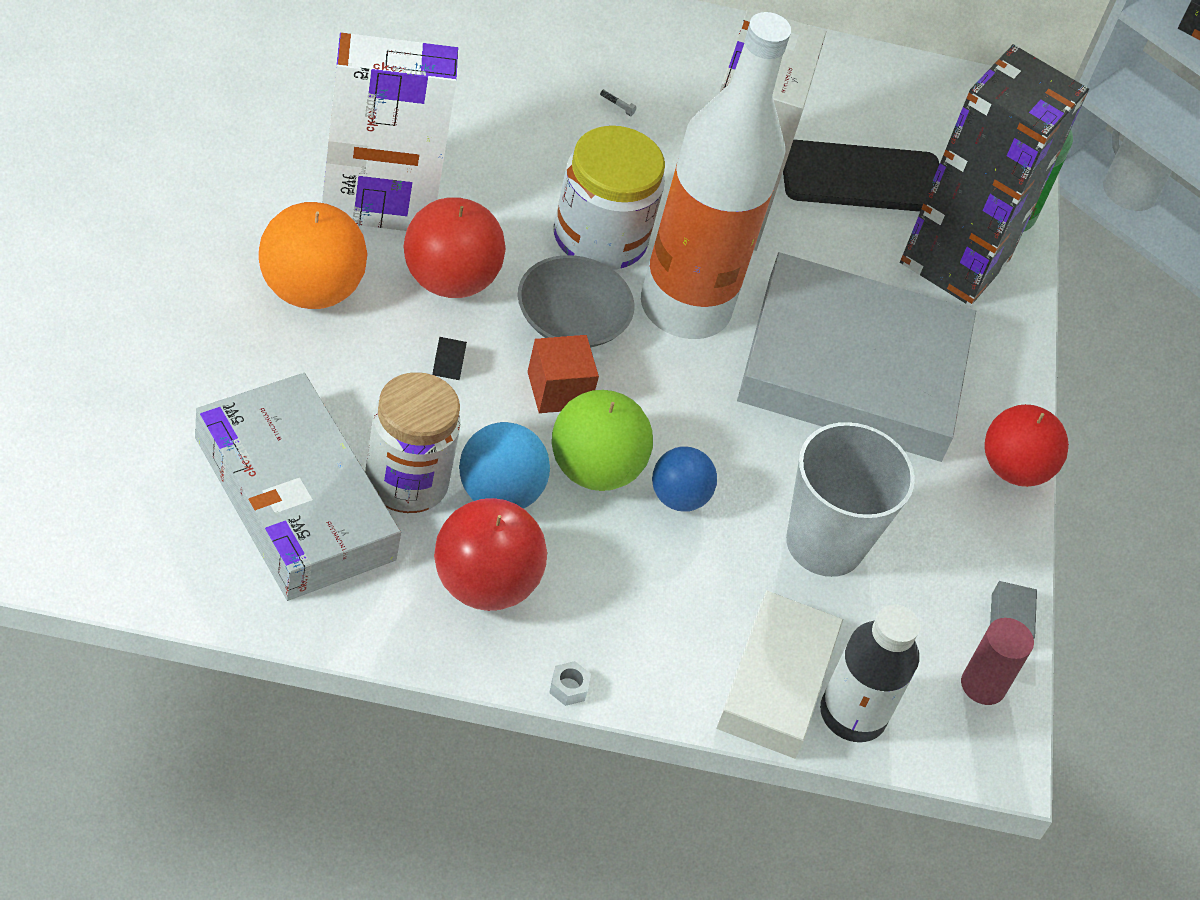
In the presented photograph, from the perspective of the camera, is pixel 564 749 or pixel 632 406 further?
pixel 564 749

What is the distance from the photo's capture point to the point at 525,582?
1603 millimetres

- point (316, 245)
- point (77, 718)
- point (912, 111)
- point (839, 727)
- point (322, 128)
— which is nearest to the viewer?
point (839, 727)

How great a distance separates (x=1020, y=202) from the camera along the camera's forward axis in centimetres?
181.6

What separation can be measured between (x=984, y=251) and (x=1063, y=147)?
0.401 feet

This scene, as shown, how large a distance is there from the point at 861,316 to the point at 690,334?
13.8 cm

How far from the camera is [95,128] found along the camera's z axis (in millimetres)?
1860

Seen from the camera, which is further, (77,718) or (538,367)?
(77,718)

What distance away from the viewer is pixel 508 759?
100.46 inches

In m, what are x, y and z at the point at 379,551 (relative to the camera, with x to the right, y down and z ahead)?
(-0.157, 0.072, 1.632)

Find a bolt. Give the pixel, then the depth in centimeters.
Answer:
(619, 102), 197.2 centimeters

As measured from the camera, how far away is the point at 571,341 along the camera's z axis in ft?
5.75

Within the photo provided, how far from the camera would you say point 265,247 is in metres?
1.74

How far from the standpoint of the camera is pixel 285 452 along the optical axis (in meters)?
1.65

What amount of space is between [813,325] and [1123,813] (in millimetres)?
1070

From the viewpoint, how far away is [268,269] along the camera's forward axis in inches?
68.57

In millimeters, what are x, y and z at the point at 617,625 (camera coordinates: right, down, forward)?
(13, 127, 1654)

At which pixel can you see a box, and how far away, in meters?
(296,485), 1.635 meters

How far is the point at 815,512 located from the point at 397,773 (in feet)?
3.27
